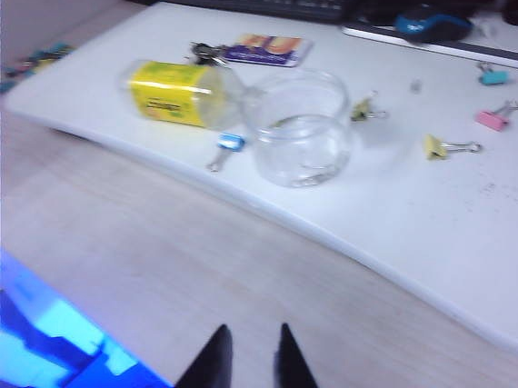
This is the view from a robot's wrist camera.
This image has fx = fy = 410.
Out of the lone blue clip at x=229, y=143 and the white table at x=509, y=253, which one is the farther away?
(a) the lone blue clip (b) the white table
a
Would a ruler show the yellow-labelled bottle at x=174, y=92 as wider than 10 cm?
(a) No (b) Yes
a
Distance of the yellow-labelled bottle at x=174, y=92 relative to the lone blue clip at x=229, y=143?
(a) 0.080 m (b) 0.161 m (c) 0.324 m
a
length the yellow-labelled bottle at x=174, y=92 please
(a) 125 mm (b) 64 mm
a
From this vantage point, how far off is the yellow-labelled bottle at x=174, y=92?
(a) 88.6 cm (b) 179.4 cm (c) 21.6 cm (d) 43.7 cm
d
